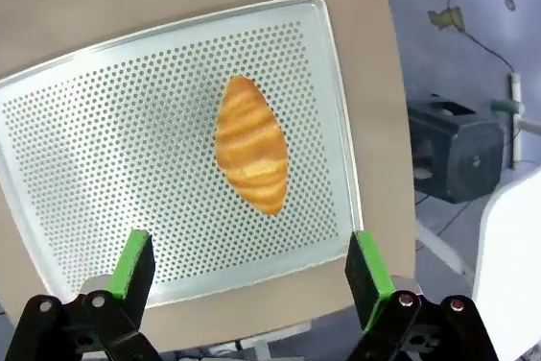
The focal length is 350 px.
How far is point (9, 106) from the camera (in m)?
0.325
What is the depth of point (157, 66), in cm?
34.2
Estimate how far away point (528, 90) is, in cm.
144.5
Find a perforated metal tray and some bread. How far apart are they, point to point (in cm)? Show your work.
Perforated metal tray: pixel (100, 132), depth ~ 34.8 cm
Bread: pixel (251, 146), depth ~ 32.3 cm
Offset across the image ~ 16.2 cm
Depth offset = 34.8 - 32.3 = 2.5 cm
Distance = sqrt(offset across the image**2 + depth offset**2) = sqrt(16.2**2 + 2.5**2) = 16.4 cm
